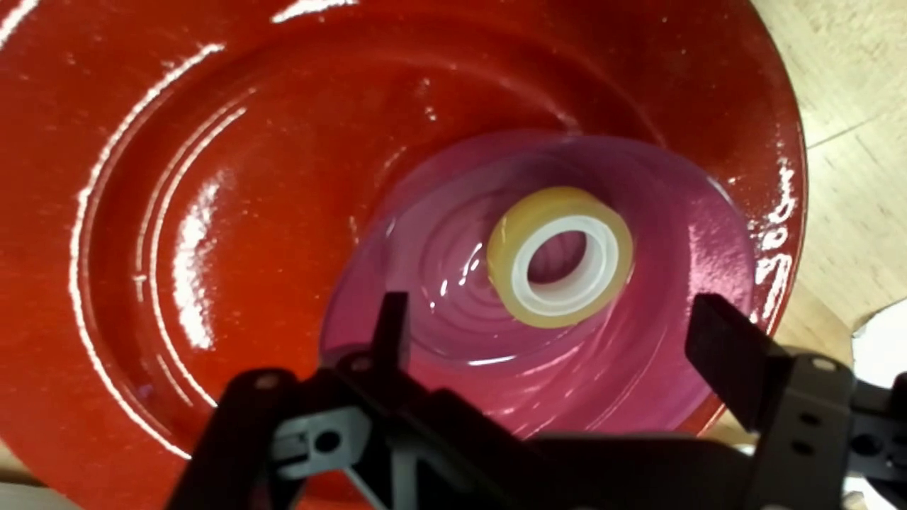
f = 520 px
Check whether the width of the yellowish tape roll at x=549, y=305 is under 10 centimetres. Answer yes or no.
Answer: yes
How far apart are the red plate at x=218, y=125 and the yellowish tape roll at x=549, y=305 in real space, point to point? Roughly is fine. Don't use digits.
Answer: eleven centimetres
depth of the yellowish tape roll at x=549, y=305
Roughly is fine. Don't use digits.
Answer: seventeen centimetres
From this vantage point, how far off is the red plate at x=218, y=125? Roughly is fine. Don't use digits.
Answer: fourteen centimetres
